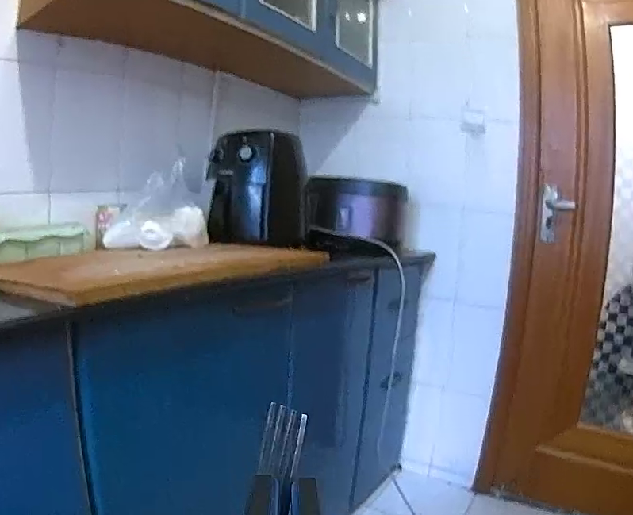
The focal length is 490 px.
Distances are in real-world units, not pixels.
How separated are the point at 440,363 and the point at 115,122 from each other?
121.7 cm

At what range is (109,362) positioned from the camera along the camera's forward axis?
1.825ft

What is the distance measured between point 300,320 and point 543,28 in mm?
1223

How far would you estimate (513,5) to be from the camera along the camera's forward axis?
1.375 meters

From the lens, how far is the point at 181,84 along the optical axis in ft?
4.166

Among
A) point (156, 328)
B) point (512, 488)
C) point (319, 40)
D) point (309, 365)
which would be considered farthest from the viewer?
point (512, 488)

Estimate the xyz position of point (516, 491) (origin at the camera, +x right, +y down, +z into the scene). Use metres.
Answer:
(0.698, 0.758, 1.426)

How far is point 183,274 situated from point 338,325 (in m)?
0.520

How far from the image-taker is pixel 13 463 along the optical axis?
434 mm

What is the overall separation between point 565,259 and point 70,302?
4.392 ft

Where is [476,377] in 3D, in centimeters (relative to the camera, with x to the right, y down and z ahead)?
(52.6, 37.3, 150.7)

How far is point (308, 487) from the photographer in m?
0.104

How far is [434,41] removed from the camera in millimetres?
1518

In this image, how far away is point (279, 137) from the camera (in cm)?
113.0

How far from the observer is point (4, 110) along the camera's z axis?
0.844 m

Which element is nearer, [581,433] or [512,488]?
[581,433]

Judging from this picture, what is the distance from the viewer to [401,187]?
4.686 ft

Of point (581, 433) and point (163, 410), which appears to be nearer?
point (163, 410)

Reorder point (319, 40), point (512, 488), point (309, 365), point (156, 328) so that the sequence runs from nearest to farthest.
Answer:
point (156, 328) → point (309, 365) → point (319, 40) → point (512, 488)

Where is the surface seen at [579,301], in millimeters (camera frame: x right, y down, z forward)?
(798, 96, 1335)

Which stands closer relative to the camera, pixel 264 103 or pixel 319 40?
pixel 319 40

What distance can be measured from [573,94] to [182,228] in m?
1.200

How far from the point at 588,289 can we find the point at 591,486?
2.093 ft
